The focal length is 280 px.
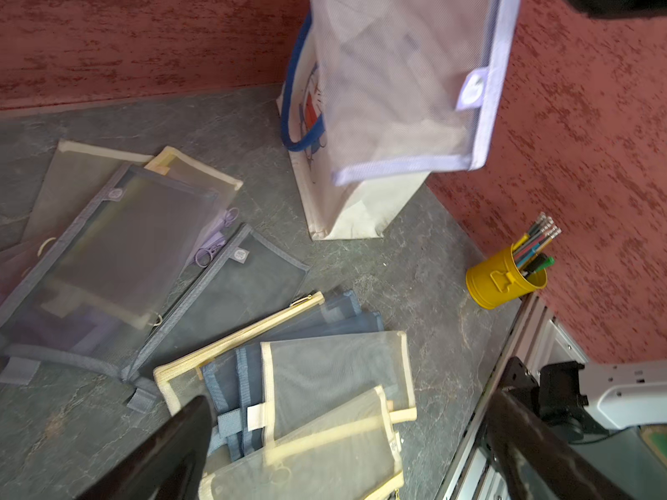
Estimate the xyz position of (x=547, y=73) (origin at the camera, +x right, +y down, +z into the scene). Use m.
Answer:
(0.403, -0.311, 0.498)

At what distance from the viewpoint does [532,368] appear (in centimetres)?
55.0

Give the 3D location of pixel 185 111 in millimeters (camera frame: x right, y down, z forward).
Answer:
(-252, -222, 496)

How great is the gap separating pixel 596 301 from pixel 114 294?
86.7 cm

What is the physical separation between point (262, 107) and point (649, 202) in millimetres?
747

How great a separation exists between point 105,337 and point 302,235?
0.27 m

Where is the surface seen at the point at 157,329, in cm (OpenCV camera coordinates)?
(-20.1, 8.6, 33.7)

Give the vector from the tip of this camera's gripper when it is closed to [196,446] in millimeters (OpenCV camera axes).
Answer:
(-48, 6, -7)

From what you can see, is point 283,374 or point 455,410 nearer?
point 283,374

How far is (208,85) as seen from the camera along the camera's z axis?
1.796ft

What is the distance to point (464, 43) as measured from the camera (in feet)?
0.52

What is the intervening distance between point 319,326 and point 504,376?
37.7 centimetres

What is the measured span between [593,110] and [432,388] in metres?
0.54

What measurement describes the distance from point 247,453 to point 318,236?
0.29m

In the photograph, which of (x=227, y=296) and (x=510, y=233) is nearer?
(x=227, y=296)

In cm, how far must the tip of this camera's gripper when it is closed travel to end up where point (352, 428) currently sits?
32.7

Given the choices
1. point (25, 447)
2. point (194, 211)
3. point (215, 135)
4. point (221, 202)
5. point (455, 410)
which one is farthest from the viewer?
point (215, 135)

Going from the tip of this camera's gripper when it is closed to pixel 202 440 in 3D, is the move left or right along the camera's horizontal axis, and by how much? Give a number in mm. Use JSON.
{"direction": "left", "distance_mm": 48}

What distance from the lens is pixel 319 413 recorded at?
1.169ft

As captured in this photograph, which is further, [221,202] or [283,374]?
[221,202]

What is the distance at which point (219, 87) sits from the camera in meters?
0.56

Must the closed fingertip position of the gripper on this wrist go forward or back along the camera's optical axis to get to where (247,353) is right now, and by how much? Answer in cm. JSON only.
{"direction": "forward", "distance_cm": 24.0}

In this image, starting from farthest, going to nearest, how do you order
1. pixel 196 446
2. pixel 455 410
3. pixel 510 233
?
pixel 510 233 → pixel 455 410 → pixel 196 446

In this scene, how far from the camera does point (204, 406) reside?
0.313 ft

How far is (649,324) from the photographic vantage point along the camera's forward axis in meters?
0.54

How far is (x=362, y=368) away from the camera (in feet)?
1.29

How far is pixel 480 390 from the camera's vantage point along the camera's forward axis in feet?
1.59
